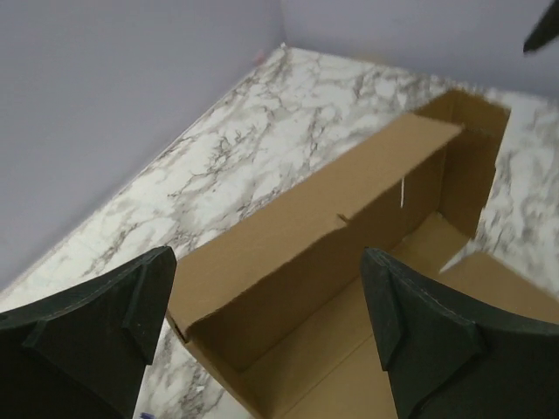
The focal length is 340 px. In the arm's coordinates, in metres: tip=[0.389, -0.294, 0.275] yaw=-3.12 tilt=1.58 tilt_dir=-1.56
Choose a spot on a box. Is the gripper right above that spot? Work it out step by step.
Box: pixel (268, 309)
Where the gripper would land: (321, 394)
Error right in the picture ≈ -0.041 m
Error up in the picture ≈ 0.062 m
Picture right, in the arm's axes = (cos(yaw), sin(yaw)) = (cos(-3.12), sin(-3.12)) = (-1.000, -0.022)
Picture up, in the arm's axes = (-sin(yaw), cos(yaw)) = (0.022, -1.000)
Move = error right · picture right + error up · picture up = -0.041 · (-1.000, -0.022) + 0.062 · (0.022, -1.000) = (0.042, -0.061) m
Goal = tip + move = (0.389, -0.294) + (0.042, -0.061) = (0.431, -0.355) m
Distance to move = √(0.042² + (-0.061)²) = 0.074 m
Lined up (within 0.02 m)? 0.074 ≥ 0.02, so no
